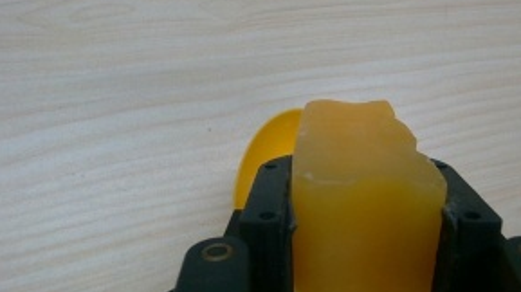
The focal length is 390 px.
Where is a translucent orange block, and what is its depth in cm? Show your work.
Pixel: (366, 182)
Opposite edges: (294, 238), (437, 238)
Span in the image = 437 - 294 = 143 px
Actual span ≈ 2.9 cm
Distance = focal length × actual span / span in the image = 390 × 2.9 / 143 = 7.9 cm
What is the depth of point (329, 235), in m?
0.08
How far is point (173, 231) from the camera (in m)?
0.21
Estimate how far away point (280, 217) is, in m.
0.08
